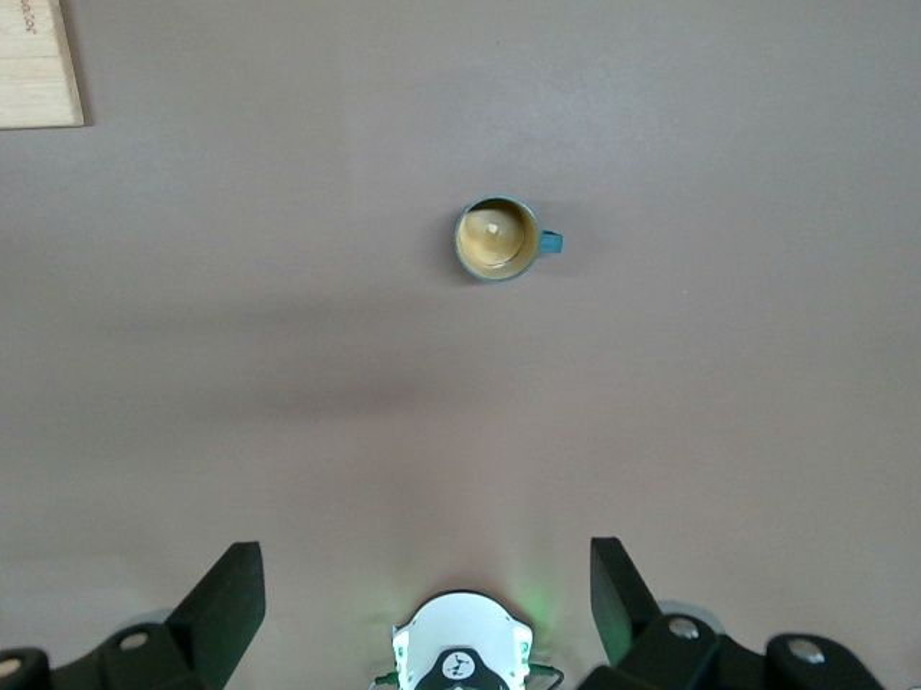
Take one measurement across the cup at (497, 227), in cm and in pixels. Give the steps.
Actual size: about 9.1 cm
Endpoints: (480, 198), (524, 271)
Size in the image = sqrt((524 - 480)^2 + (271 - 198)^2) = 85 px
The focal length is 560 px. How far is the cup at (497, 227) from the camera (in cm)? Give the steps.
Distance = focal length * actual size / size in the image = 560 * 9.1 / 85 = 60.0 cm
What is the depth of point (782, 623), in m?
0.75
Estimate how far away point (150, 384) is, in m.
0.67
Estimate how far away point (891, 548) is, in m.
0.71
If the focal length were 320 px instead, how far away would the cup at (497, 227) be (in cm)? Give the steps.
Distance = focal length * actual size / size in the image = 320 * 9.1 / 85 = 34.3 cm
